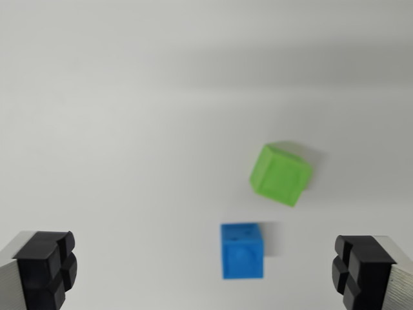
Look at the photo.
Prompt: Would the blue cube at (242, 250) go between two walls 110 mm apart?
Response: yes

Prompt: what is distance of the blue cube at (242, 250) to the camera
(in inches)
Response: 16.8 in

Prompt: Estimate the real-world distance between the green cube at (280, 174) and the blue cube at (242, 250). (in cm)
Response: 11.2 cm

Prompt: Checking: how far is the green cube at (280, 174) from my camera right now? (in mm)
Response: 405 mm

